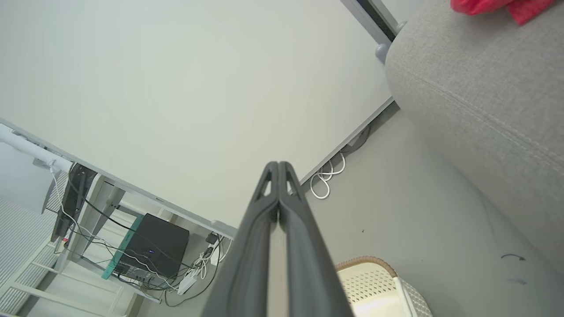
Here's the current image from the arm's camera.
i need the depth for the surface at (361,171)
(in mm)
760
Of the surface at (41,172) and the surface at (165,23), which lies nearer to the camera?
surface at (165,23)
Need to know if the surface at (426,236) is further from the camera than the surface at (513,188). (yes/no)
yes
